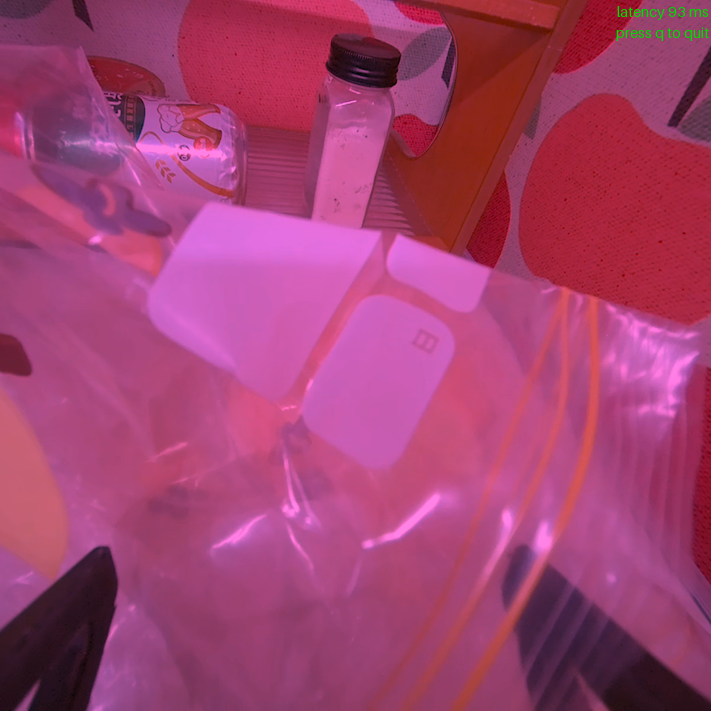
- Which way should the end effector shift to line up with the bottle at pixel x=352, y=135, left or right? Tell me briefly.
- I'm going with right.
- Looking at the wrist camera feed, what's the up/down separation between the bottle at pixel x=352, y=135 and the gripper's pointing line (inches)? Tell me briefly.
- Should be 3.4 inches up.
